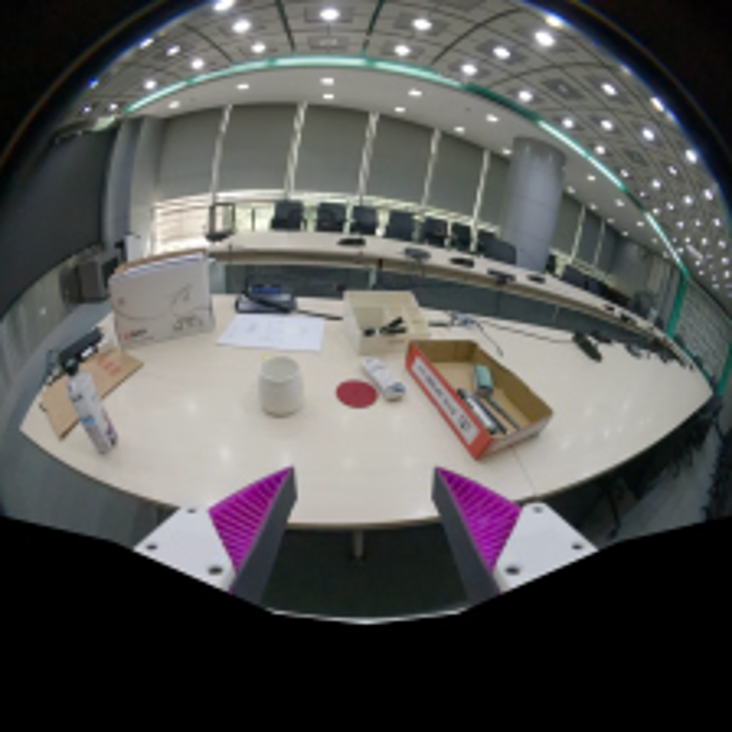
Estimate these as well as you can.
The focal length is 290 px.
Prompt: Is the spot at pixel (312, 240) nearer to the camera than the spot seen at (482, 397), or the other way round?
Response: The spot seen at (482, 397).

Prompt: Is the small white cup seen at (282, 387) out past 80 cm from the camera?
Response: No.

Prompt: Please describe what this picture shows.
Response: A wide-angle view shows a two-fingered gripper before a pale table holding a cup, boxes, papers and other small items, in a large conference room with rows of dark chairs and many ceiling lights.

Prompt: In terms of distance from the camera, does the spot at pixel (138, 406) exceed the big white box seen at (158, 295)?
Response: No.

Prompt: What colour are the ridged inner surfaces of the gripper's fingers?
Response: Bright magenta-purple.

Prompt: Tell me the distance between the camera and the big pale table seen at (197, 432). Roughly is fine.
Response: 45 cm.

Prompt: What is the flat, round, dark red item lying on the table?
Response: It appears to be a circular mat or coaster.

